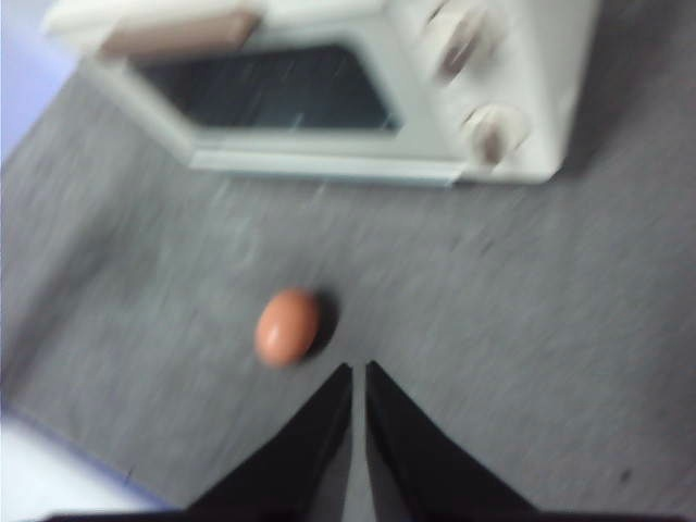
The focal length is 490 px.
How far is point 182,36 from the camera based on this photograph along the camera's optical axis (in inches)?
11.77

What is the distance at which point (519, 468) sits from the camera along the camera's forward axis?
11.11 inches

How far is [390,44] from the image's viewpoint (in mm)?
279

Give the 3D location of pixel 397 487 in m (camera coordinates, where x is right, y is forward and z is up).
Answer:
(0.007, 0.079, -0.036)

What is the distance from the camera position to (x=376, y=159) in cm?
39.3

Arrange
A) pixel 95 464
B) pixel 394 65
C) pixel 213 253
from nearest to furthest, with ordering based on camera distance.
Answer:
1. pixel 394 65
2. pixel 95 464
3. pixel 213 253

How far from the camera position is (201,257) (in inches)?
18.80

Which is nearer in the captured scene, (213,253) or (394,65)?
(394,65)

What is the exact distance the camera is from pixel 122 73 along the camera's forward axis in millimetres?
424

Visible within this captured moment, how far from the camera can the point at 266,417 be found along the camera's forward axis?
1.194 ft

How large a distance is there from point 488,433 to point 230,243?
0.29m

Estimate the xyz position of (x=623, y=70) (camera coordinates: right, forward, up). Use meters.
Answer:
(0.208, 0.385, 0.148)

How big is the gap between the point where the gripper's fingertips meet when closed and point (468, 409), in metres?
0.21

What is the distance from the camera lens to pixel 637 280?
0.30m

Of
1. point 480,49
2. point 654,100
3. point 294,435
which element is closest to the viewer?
point 294,435

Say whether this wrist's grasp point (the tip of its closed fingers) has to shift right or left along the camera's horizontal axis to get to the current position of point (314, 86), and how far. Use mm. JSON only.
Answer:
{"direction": "left", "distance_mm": 30}

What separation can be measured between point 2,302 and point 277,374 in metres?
0.41

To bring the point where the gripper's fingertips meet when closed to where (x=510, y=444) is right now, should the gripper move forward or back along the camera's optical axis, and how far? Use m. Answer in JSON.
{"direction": "forward", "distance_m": 0.166}

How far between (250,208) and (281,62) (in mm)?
184

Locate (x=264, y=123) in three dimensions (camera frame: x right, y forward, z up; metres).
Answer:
(-0.077, 0.412, 0.114)

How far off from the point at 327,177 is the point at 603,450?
0.31 metres

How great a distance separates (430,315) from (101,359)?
12.53 inches

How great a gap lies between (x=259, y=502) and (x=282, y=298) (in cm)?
30.5

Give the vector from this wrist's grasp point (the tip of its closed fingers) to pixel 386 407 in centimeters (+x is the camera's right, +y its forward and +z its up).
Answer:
(0.5, -2.9, 0.1)

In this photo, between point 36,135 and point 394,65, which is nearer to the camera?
point 394,65

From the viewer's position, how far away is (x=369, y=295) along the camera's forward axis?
0.38 meters
